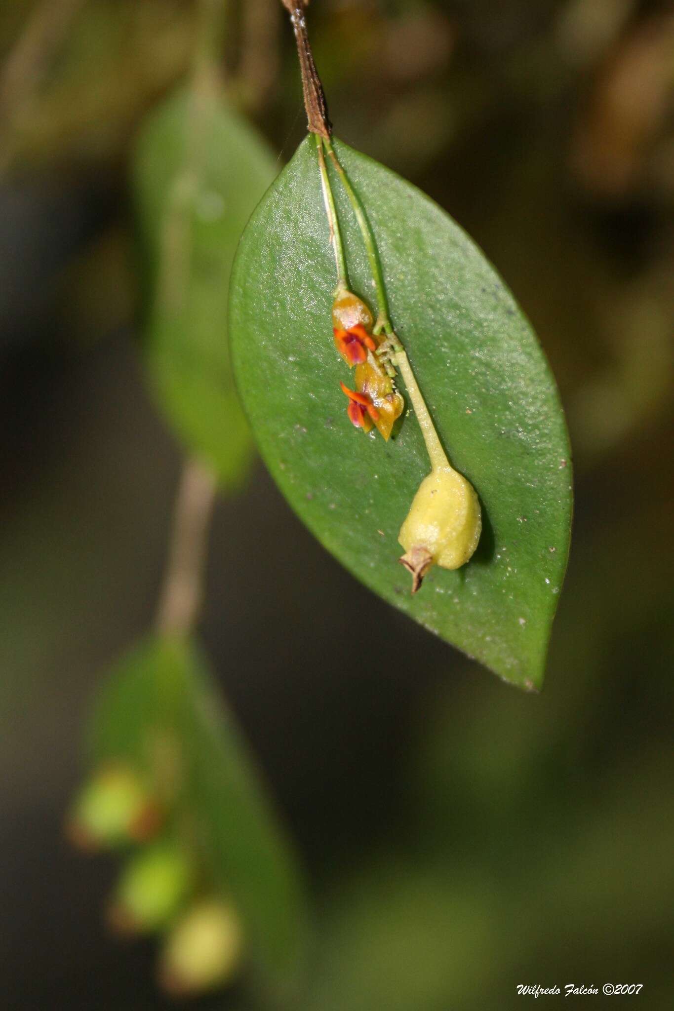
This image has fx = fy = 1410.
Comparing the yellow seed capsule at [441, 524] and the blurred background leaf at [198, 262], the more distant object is the blurred background leaf.
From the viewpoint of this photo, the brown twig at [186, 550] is 10.9cm away.
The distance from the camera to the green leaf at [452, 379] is 6.6cm.
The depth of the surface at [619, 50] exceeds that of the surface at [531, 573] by 5.4cm.
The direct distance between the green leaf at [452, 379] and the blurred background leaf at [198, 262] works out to 2.9cm.
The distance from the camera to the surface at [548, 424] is 6.4cm.
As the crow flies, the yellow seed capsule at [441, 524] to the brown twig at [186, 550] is 4.7cm.
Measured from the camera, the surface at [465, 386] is 6.6cm away.
